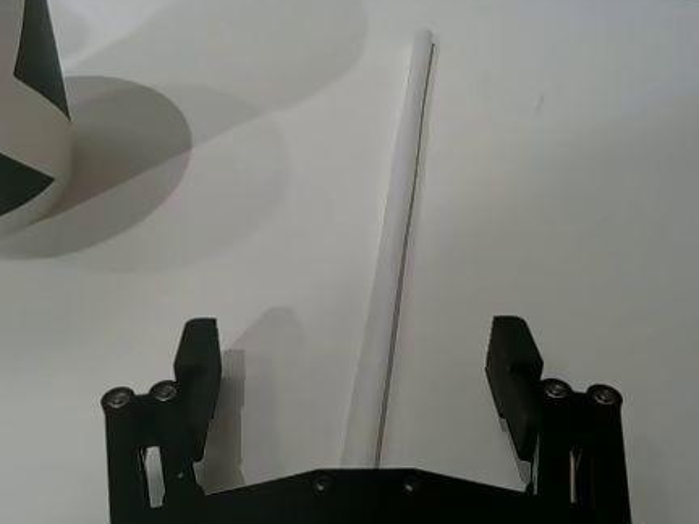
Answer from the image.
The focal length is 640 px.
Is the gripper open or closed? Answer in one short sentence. The gripper is open.
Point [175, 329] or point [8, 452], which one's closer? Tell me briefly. Looks like point [8, 452].
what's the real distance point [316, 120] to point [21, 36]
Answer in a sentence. I get 11.4 centimeters.
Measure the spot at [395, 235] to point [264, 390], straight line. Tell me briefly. approx 7.2 centimeters
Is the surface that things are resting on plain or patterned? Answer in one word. Plain
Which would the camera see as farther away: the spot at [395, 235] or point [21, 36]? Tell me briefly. The spot at [395, 235].
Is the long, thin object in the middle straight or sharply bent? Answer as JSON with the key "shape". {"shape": "straight"}
